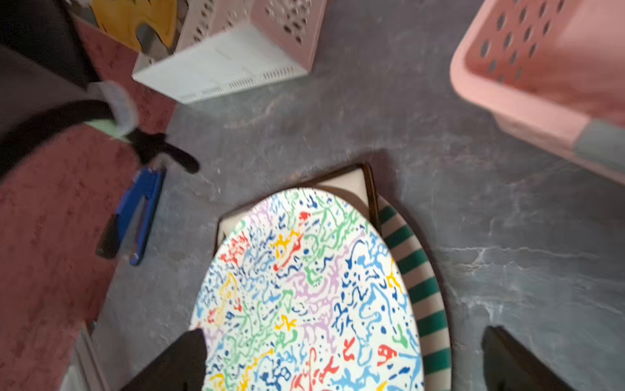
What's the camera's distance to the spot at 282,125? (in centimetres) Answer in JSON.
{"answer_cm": 36.3}
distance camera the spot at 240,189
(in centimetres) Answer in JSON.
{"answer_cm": 39.0}
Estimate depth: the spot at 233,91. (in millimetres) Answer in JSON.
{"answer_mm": 457}
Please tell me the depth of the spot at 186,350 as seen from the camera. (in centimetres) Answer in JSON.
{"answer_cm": 9.3}
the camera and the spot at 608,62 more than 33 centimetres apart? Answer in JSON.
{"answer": false}
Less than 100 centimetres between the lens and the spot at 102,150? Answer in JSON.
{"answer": true}
